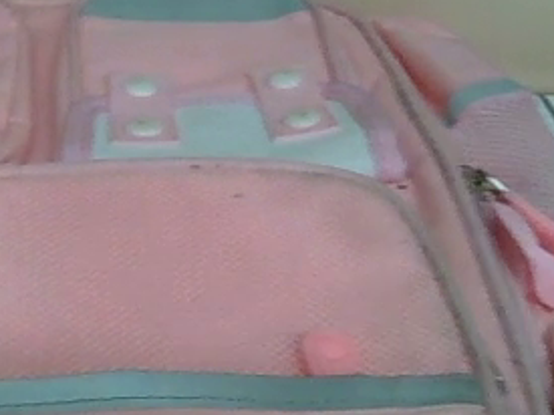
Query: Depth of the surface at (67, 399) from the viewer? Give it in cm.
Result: 17.9
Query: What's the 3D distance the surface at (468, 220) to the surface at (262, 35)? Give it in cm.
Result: 15.0
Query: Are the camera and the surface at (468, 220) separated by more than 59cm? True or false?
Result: False
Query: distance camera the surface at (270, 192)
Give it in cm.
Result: 24.8
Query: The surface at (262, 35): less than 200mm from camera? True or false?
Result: False
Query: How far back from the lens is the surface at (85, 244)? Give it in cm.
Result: 22.1
